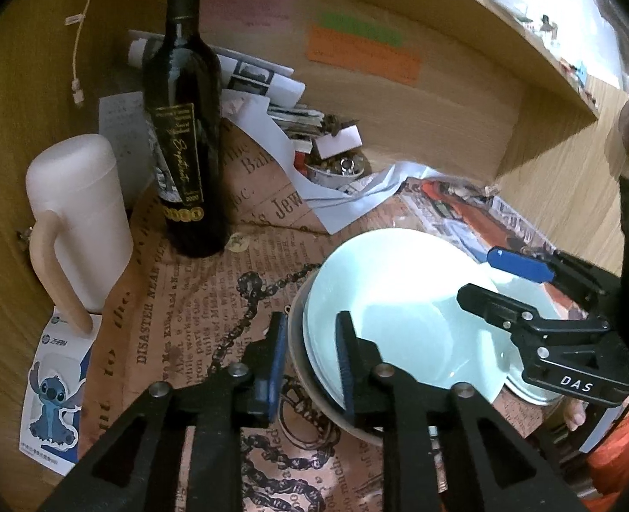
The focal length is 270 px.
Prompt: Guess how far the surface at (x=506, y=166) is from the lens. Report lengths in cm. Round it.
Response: 51 cm

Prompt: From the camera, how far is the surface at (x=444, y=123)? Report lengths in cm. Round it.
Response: 45 cm

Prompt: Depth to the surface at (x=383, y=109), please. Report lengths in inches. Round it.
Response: 16 in

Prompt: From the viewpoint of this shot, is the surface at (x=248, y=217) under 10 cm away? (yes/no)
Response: No

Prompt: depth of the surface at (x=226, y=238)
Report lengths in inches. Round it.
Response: 11 in

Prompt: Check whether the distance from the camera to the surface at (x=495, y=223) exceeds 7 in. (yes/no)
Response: Yes

